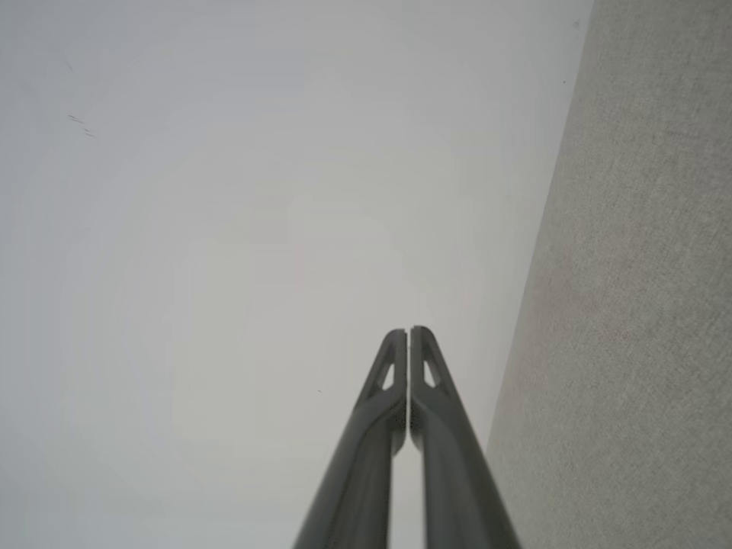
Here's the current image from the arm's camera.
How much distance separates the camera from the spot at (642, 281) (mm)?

Around 201mm.

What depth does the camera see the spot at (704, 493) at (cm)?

Around 15.4cm.

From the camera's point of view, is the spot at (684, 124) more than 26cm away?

No.

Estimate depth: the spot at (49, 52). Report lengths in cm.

Around 45.3cm.

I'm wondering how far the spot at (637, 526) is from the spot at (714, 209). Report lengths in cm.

Around 17.9cm.

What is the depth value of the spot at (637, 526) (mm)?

Around 197mm.

